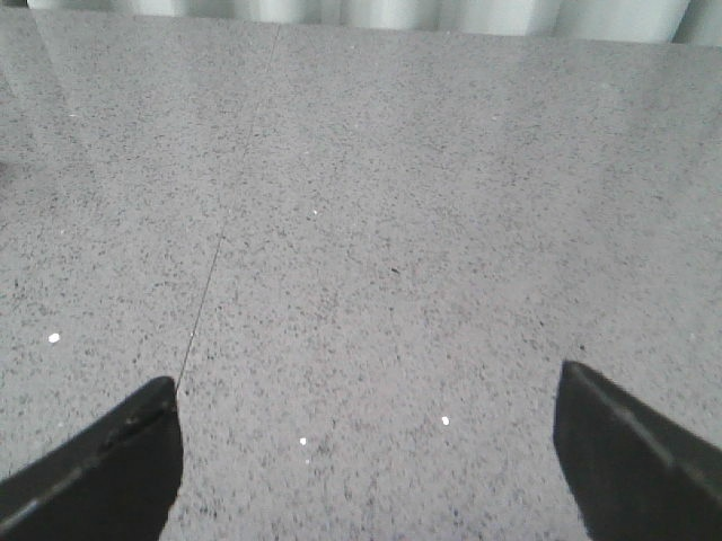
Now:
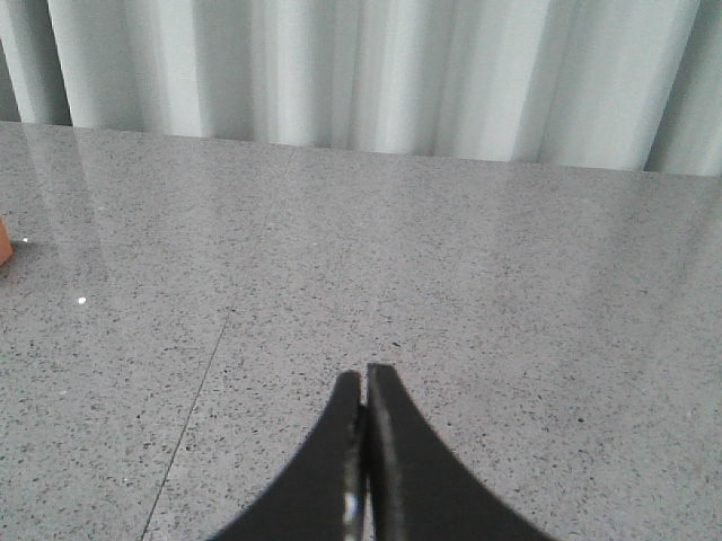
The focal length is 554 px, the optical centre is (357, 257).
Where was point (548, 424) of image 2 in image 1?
[549, 353]
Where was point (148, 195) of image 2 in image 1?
[121, 96]
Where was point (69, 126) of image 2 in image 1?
[25, 8]
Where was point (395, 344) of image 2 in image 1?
[394, 270]
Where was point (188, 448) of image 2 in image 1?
[187, 392]
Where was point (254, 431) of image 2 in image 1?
[252, 371]
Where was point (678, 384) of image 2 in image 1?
[685, 304]
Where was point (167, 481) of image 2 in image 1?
hidden
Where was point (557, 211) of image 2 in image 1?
[572, 99]
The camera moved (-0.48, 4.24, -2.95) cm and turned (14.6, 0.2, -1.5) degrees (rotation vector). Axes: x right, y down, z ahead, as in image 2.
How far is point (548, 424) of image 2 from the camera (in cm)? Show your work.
In image 1: (549, 353)
Lens distortion: small
Corrected for the turn = (549, 353) rotated by (-14.6, -0.2, 1.5) degrees = (558, 514)
Disparity in y = 514 - 424 = 90 px
Pixels from centre = 514 - 257 = 257 px
Depth = (focal length × move down - pixels from centre × move ahead) / disparity = (554 × 4.24 - 257 × (-2.95)) / 90 = (2348.96 - (-758.15)) / 90 = 3107.11 / 90 = 34.5 cm
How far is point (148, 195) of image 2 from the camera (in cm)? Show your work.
In image 1: (121, 96)
Lens distortion: small
Corrected for the turn = (121, 96) rotated by (-14.6, -0.2, 1.5) degrees = (131, 236)
Disparity in y = 236 - 195 = 41 px
Pixels from centre = 236 - 257 = -21 px
Depth = (focal length × move down - pixels from centre × move ahead) / disparity = (554 × 4.24 - (-21) × (-2.95)) / 41 = (2348.96 - 61.95) / 41 = 2287.01 / 41 = 55.8 cm
